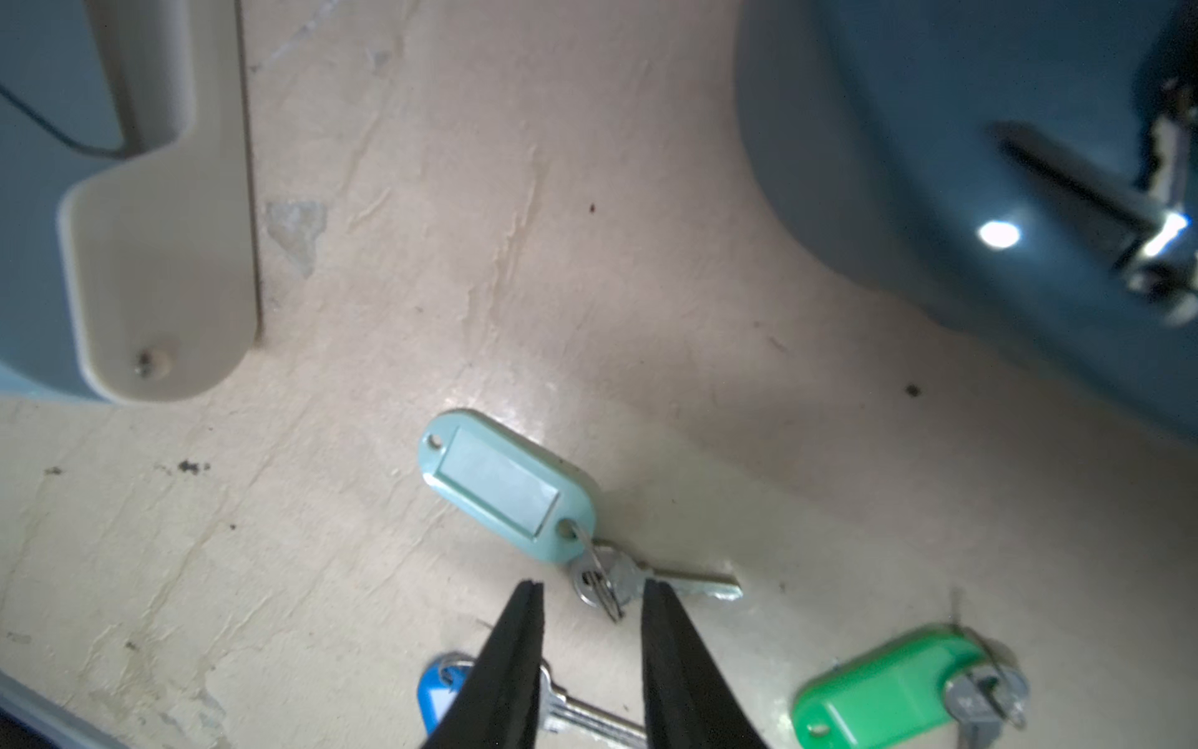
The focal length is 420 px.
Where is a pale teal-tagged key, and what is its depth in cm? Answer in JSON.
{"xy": [493, 472], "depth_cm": 10.5}
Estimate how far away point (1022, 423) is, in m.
0.09
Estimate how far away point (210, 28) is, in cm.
8.9
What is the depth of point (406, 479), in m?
0.11
